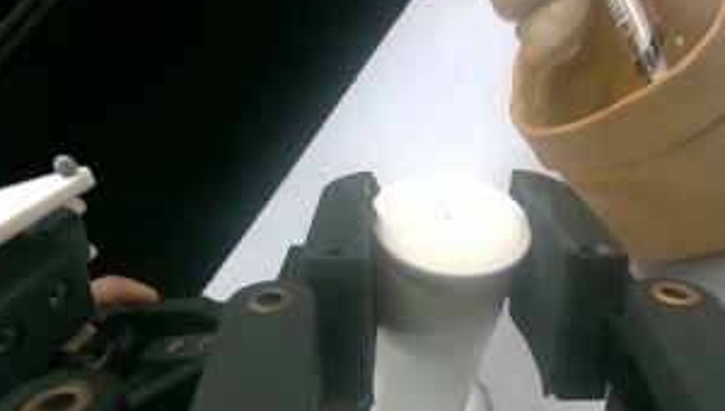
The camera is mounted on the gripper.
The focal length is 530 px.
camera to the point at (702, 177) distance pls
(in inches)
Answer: 5.2 in
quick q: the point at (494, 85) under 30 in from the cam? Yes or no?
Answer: Yes
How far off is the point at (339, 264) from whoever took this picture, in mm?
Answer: 74 mm
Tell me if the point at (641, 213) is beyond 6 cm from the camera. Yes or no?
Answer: Yes
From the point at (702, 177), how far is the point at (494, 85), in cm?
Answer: 21.4 cm
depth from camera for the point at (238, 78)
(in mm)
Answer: 1137 mm
